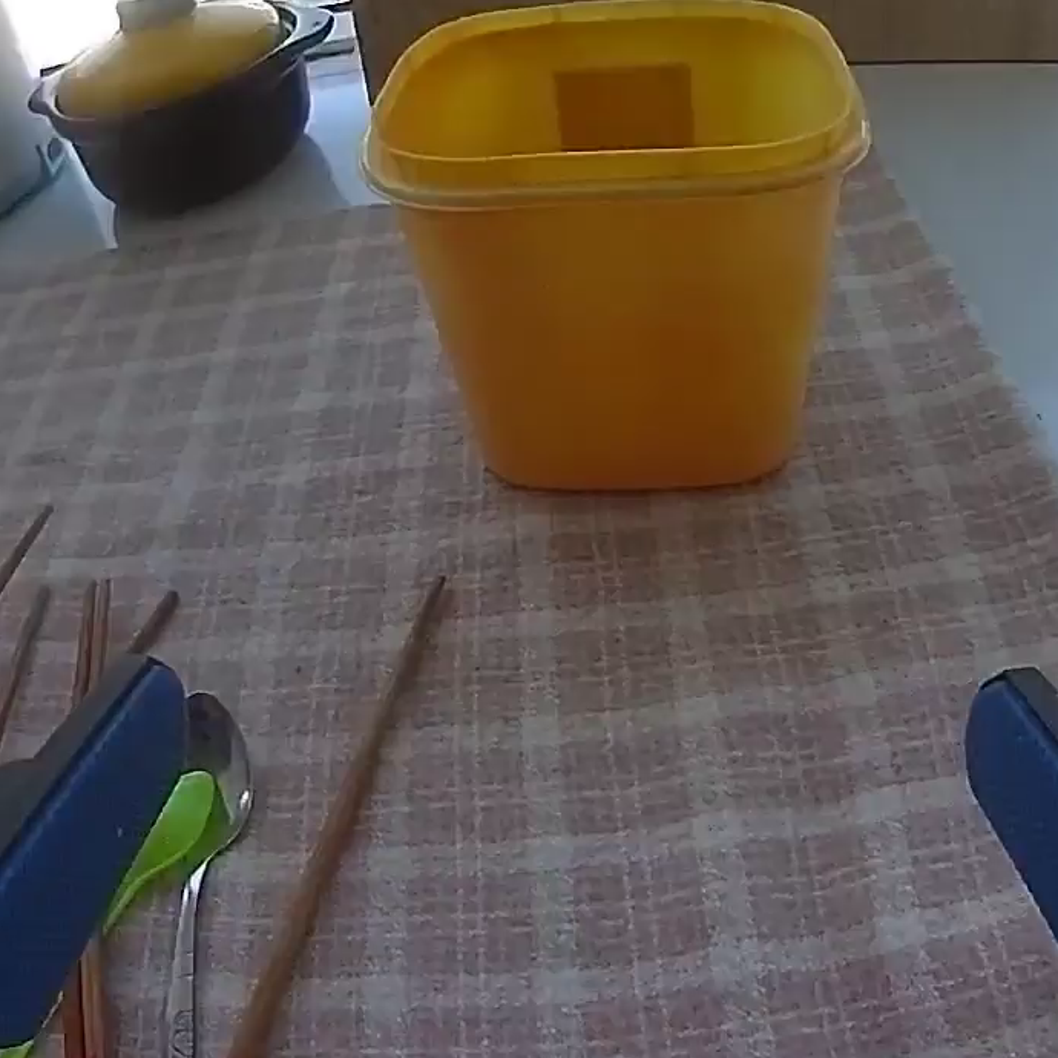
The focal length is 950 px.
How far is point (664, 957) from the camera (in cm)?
21.9
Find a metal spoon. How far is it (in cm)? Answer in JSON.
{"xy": [216, 744], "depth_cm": 27.0}
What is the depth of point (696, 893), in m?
0.23
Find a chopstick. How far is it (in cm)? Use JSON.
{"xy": [327, 854], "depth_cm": 24.8}
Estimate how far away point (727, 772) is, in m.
0.26
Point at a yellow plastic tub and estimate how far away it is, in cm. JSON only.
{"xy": [617, 183], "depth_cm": 23.5}
